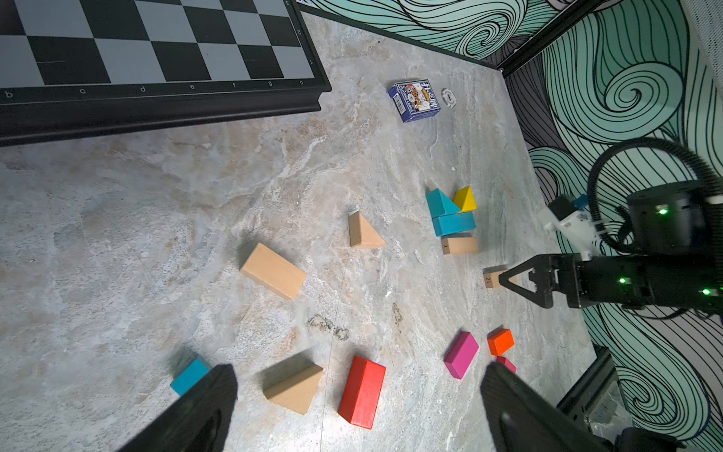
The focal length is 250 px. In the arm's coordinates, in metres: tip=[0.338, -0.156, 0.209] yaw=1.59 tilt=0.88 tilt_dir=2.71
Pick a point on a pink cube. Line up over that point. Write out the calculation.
Pink cube: at (465, 347)
Spot straight below the gripper: (267, 336)
Gap right in the picture ≈ 0.282 m
Gap up in the picture ≈ -0.023 m
Picture right, in the arm's axes = (cos(yaw), sin(yaw)) = (cos(1.59), sin(1.59)) = (-0.019, 1.000)
Picture up, in the arm's axes = (-sin(yaw), cos(yaw)) = (-1.000, -0.019)
Move = gap right × picture right + gap up × picture up = 0.282 × (-0.019, 1.000) + (-0.023) × (-1.000, -0.019) = (0.018, 0.282) m
New position = tip + move = (0.338, -0.156) + (0.018, 0.282) = (0.356, 0.126) m
Distance to move = √(0.018² + 0.282²) = 0.283 m
Lined up before moving (within 0.02 m)? 0.283 ≥ 0.02, so no
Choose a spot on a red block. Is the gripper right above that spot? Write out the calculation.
Red block: at (357, 410)
Spot straight below the gripper: (267, 336)
Gap right in the picture ≈ 0.094 m
Gap up in the picture ≈ -0.069 m
Picture right, in the arm's axes = (cos(yaw), sin(yaw)) = (cos(1.59), sin(1.59)) = (-0.019, 1.000)
Picture up, in the arm's axes = (-sin(yaw), cos(yaw)) = (-1.000, -0.019)
Move = gap right × picture right + gap up × picture up = 0.094 × (-0.019, 1.000) + (-0.069) × (-1.000, -0.019) = (0.067, 0.095) m
New position = tip + move = (0.338, -0.156) + (0.067, 0.095) = (0.405, -0.061) m
Distance to move = √(0.067² + 0.095²) = 0.116 m
Lined up (within 0.02 m)? 0.116 ≥ 0.02, so no
